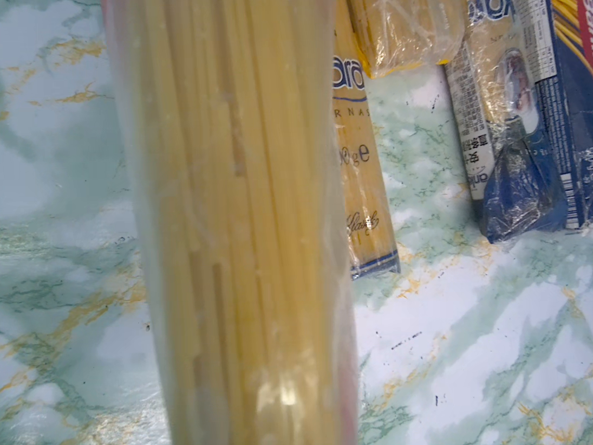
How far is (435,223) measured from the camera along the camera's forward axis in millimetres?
276

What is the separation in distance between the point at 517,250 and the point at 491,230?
65 mm

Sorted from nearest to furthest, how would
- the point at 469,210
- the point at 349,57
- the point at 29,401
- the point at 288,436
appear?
the point at 288,436
the point at 29,401
the point at 349,57
the point at 469,210

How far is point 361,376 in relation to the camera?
0.798 ft

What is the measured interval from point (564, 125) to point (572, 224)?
70 mm

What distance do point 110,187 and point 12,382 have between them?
101 millimetres

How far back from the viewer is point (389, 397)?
25.2cm

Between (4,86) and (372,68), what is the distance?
200 millimetres

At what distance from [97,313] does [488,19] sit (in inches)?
11.82

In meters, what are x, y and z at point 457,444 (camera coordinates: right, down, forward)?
(0.118, 0.155, 0.274)

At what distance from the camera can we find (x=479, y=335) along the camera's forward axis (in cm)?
28.8

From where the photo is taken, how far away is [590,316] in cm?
34.3

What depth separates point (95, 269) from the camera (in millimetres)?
181

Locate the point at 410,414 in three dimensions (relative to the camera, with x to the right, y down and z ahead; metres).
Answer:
(0.079, 0.126, 0.258)

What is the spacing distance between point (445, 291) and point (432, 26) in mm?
167

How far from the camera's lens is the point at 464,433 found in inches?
10.89

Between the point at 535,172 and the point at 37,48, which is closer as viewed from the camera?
the point at 37,48

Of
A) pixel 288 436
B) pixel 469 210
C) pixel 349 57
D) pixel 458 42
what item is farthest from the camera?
pixel 469 210

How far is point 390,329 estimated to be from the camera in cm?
25.5

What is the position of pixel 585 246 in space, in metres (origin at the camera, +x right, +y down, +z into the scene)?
(0.255, 0.022, 0.345)

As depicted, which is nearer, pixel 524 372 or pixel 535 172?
pixel 535 172

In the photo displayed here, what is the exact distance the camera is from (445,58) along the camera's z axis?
0.257m

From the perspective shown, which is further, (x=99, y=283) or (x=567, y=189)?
(x=567, y=189)
